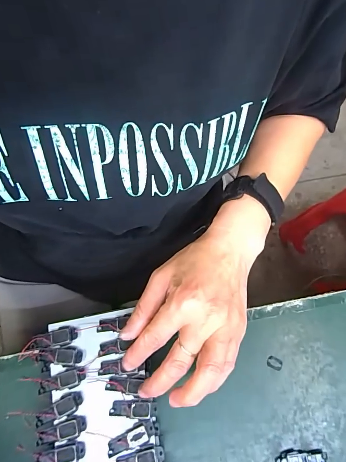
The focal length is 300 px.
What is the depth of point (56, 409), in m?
0.250
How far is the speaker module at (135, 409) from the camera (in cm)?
25.5
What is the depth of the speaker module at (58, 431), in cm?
24.7
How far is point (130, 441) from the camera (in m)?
0.246
